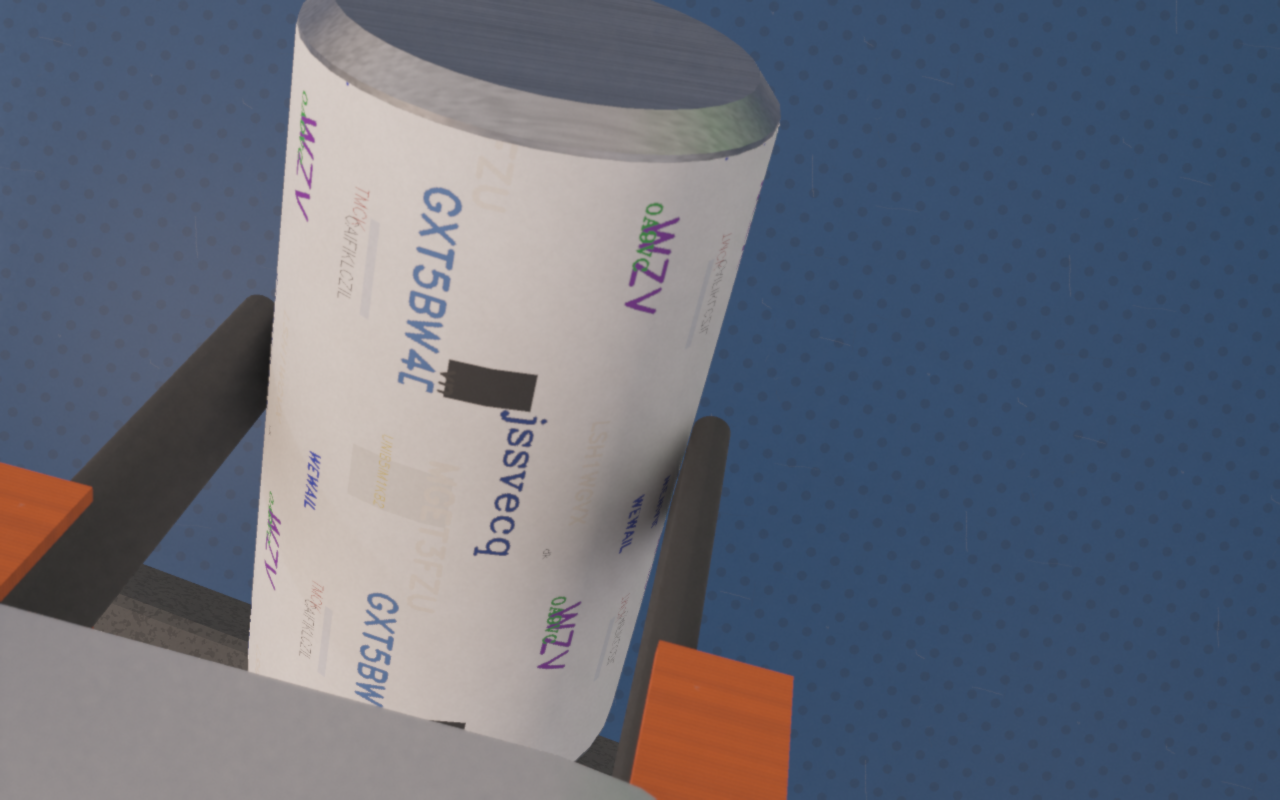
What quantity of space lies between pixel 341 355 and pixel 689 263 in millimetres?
47

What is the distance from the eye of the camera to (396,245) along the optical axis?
0.155m

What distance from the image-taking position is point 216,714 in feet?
0.331

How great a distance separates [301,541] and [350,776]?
9.2 cm

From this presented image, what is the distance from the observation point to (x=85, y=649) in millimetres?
104

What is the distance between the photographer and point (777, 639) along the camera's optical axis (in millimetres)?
1115

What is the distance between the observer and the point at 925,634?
1.115 metres

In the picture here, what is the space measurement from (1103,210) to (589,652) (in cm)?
100.0

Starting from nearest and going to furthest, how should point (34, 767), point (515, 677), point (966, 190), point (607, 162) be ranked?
1. point (34, 767)
2. point (607, 162)
3. point (515, 677)
4. point (966, 190)

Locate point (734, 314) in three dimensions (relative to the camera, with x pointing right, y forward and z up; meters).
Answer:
(0.082, 1.096, 0.074)

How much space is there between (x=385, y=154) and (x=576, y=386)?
38 mm

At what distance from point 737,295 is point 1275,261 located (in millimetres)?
466

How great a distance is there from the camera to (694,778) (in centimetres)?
12.9

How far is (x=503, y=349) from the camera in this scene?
15.9cm

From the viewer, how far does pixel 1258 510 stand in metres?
1.107

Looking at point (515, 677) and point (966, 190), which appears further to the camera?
point (966, 190)

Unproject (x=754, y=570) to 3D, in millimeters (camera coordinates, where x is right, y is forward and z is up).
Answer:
(101, 1111, -150)

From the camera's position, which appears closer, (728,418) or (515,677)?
(515,677)

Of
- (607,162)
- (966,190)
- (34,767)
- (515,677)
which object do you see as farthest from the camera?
(966,190)

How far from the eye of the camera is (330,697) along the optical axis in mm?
105

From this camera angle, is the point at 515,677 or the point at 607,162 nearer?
the point at 607,162

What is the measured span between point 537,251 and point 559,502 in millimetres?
39

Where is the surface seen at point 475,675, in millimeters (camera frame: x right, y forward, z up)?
(-25, 189, -41)
